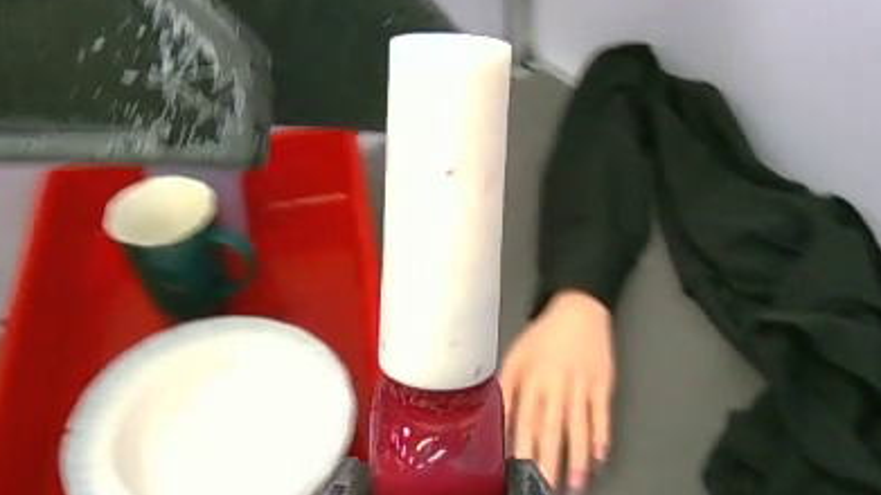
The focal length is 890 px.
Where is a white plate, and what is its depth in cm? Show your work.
Position in the image: (219, 424)
Endpoints: (61, 447), (354, 397)
Size in pixels = √((354 − 61)² + (447 − 397)²) = 297 px
True size ≈ 21.3 cm
Depth = focal length × true size ÷ size in pixels = 890 × 21.3 ÷ 297 = 63.8 cm
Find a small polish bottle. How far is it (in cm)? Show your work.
Position in the image: (438, 419)
Endpoints: (380, 340), (497, 341)
Size in pixels = √((497 − 380)² + (341 − 340)²) = 117 px
True size ≈ 1.6 cm
Depth = focal length × true size ÷ size in pixels = 890 × 1.6 ÷ 117 = 12.2 cm
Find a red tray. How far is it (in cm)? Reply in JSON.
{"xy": [327, 228], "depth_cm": 84.5}
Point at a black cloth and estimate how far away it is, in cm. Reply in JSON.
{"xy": [850, 462], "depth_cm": 56.7}
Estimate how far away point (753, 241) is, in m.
0.741
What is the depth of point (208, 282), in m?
0.730
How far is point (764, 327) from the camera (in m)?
0.586
